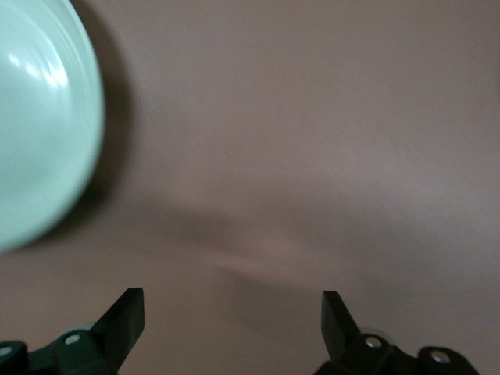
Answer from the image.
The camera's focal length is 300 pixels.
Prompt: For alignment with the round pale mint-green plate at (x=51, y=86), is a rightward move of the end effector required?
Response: nope

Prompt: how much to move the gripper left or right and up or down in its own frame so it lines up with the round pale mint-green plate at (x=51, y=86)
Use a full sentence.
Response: The in-plane displacement from the gripper axis to the round pale mint-green plate at (x=51, y=86) amounts to 122 millimeters left and 128 millimeters up.

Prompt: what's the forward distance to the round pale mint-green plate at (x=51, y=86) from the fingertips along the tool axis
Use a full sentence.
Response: Ignoring sideways offset, the round pale mint-green plate at (x=51, y=86) is ahead of the fingertips along the approach axis by 44 millimeters.

